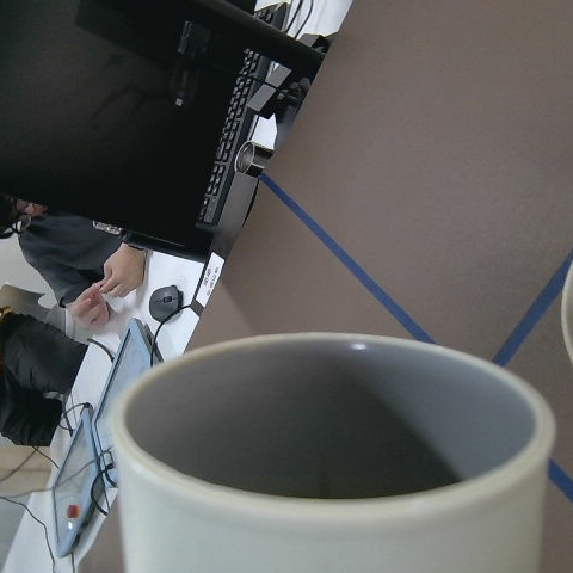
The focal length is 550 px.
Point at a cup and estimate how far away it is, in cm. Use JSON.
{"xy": [307, 453], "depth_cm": 15.0}
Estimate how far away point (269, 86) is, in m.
0.823
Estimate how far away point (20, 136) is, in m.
0.621
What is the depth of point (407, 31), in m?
0.522
